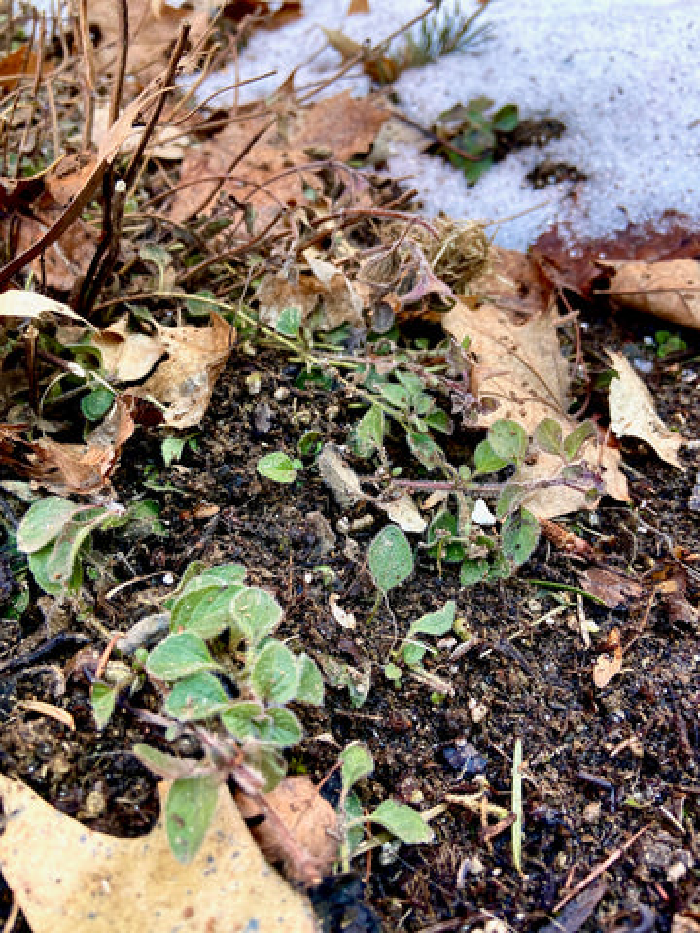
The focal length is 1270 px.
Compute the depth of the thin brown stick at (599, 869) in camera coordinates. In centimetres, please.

The thin brown stick at (599, 869) sits about 34.6 cm away.

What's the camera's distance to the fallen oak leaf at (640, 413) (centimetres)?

I'd estimate 45.3 cm.

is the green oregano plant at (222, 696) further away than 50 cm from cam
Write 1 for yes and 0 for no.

0

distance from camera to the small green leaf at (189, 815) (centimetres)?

Roughly 31.2 cm from the viewpoint.

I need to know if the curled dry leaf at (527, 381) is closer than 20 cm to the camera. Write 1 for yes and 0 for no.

0

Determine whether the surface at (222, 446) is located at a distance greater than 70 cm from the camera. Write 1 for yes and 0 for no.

0

